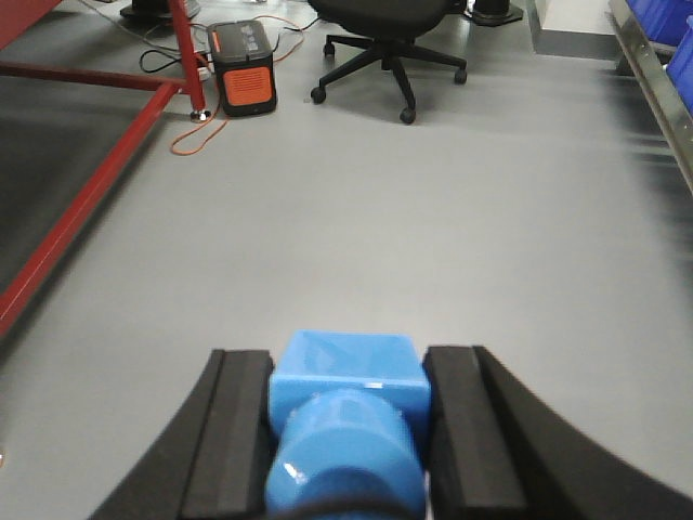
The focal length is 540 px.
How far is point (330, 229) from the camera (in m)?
1.671
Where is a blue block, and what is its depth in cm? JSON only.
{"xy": [379, 365], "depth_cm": 10.8}
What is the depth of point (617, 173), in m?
1.867
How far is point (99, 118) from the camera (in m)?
2.069
